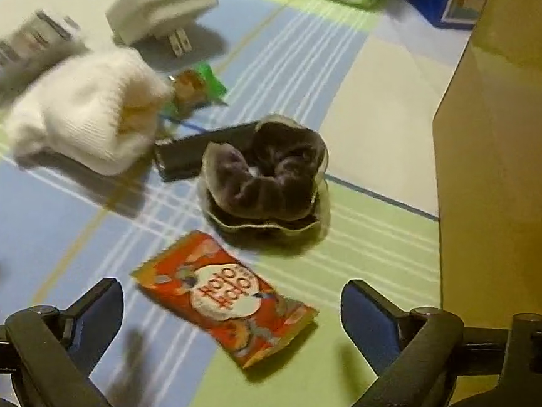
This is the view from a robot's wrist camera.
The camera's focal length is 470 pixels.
Input: Assuming the dark velvet scrunchie stays put, should the red snack packet be carried down or up in the picture to reach it?
A) up B) down
Output: A)
Input: Is the 1.3 cm finger gap too small to fit the red snack packet?
A) No B) Yes
Output: B)
